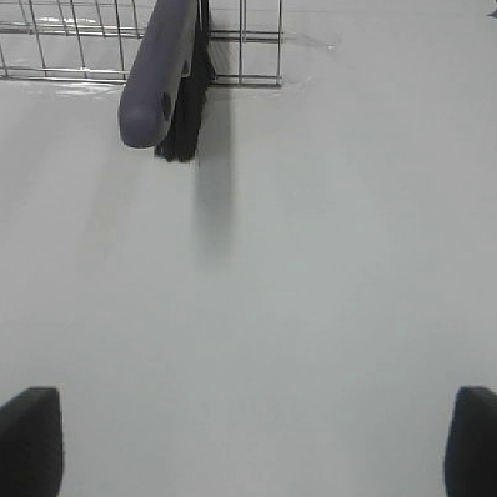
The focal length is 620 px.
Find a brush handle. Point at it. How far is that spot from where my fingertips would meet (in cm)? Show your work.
Where the fingertips would meet: pixel (257, 432), depth ~ 12.0 cm
Brush handle: pixel (162, 60), depth ~ 38.3 cm
Forward = object depth - fingertip depth = 38.3 - 12.0 = 26.3 cm
Right of the fingertips ~ -5.7 cm
Down from the fingertips ~ -16.0 cm
Straight-line distance = sqrt(forward**2 + right**2 + down**2) = sqrt(26.3**2 + (-5.7)**2 + (-16.0)**2) = 31.3 cm
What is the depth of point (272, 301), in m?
0.428
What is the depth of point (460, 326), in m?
0.419
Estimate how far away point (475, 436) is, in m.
0.108
